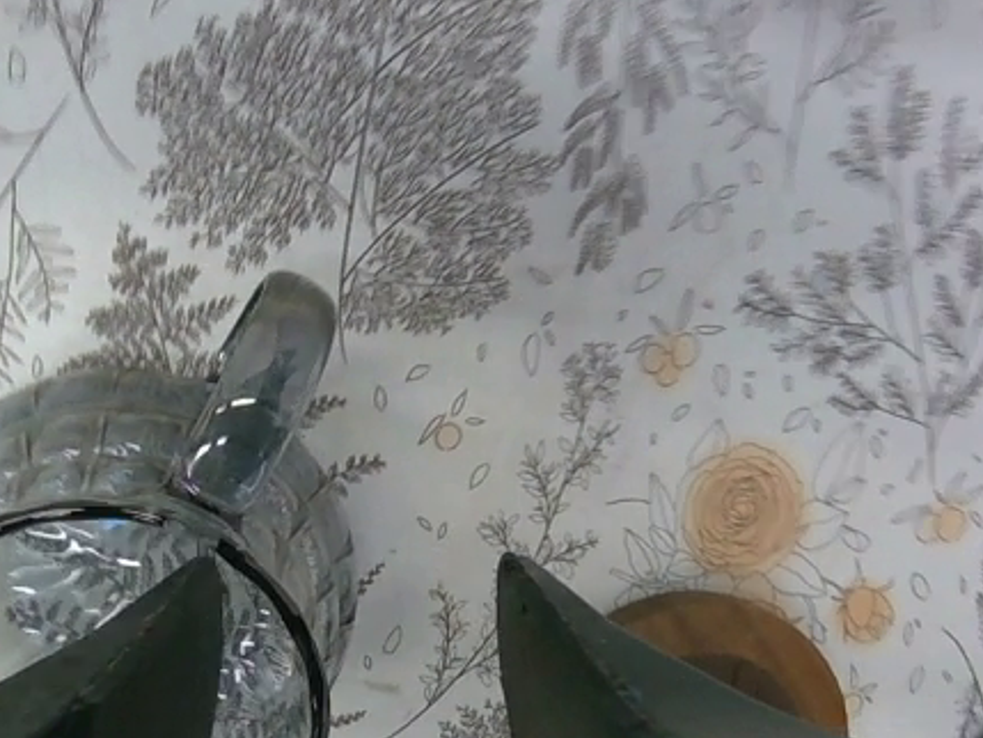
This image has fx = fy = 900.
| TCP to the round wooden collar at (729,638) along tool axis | 2 inches |
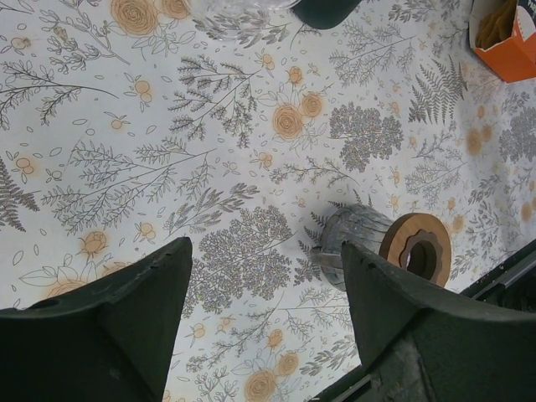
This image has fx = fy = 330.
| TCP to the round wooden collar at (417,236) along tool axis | 4 inches |
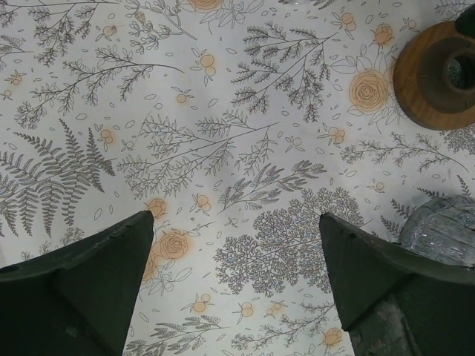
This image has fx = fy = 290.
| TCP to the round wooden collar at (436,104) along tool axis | 6 inches |
